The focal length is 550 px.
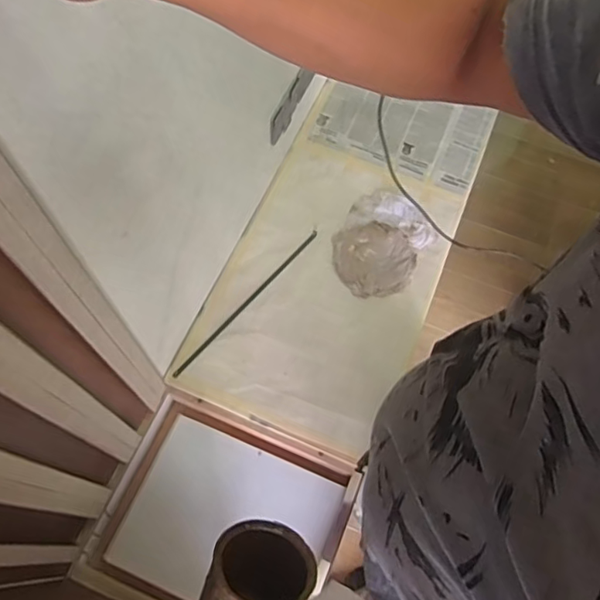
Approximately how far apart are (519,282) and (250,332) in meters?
0.969

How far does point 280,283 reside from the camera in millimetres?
1138

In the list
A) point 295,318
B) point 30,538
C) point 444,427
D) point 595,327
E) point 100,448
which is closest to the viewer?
point 595,327

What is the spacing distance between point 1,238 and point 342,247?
0.780 meters

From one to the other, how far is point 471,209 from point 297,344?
3.085 feet

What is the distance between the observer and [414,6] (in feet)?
1.085

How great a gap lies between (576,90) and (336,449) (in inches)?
31.81

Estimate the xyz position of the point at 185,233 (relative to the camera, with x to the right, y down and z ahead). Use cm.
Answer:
(-19.3, -11.3, 92.6)

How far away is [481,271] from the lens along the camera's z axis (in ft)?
5.581

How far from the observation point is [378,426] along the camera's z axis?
19.04 inches

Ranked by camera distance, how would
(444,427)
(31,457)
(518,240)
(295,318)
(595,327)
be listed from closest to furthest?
(595,327), (444,427), (31,457), (295,318), (518,240)

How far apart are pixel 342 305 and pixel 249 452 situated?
343 mm

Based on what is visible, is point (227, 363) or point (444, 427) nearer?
point (444, 427)

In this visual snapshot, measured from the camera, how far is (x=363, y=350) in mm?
1082

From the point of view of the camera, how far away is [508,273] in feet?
5.549

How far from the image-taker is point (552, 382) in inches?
12.32

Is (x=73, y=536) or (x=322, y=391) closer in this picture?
(x=73, y=536)

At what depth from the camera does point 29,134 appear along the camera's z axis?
18.71 inches

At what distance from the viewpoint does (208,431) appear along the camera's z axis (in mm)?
1054

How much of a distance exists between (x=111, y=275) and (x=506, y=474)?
1.756 feet

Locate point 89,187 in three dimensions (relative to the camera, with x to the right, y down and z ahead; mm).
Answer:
(-229, -122, 593)

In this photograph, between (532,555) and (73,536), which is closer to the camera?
(532,555)

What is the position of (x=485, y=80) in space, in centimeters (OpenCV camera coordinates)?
(12.8, -15.0, 37.5)
